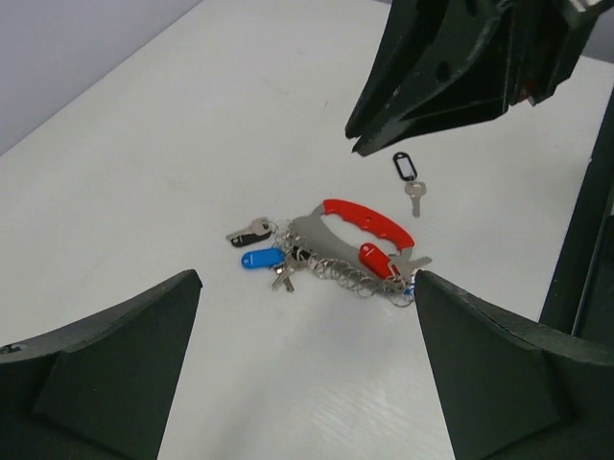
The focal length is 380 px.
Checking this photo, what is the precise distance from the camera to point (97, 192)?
1.632 ft

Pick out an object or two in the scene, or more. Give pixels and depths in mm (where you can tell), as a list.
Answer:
- keyring (331, 251)
- curved red tag (369, 218): 434 mm
- black tag (408, 172): 462 mm
- white table (145, 172): 507 mm

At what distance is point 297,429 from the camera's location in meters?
0.336

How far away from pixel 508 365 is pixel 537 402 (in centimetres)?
1.1

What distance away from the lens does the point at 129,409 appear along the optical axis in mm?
96

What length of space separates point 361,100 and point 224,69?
477 millimetres

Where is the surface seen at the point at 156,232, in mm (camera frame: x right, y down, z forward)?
(-172, -10, 457)

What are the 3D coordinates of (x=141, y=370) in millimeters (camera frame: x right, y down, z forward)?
(-42, 35, 102)

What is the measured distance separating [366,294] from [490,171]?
23.4cm

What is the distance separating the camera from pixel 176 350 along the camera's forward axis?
5.01 inches

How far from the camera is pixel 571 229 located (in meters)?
0.419

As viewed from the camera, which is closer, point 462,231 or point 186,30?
point 462,231

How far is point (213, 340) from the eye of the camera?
38.4 centimetres

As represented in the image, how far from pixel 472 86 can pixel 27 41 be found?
0.602m

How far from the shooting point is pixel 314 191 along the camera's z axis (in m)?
0.464

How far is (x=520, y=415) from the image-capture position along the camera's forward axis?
7.5cm

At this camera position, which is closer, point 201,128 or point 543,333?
point 543,333

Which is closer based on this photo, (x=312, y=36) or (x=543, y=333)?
(x=543, y=333)
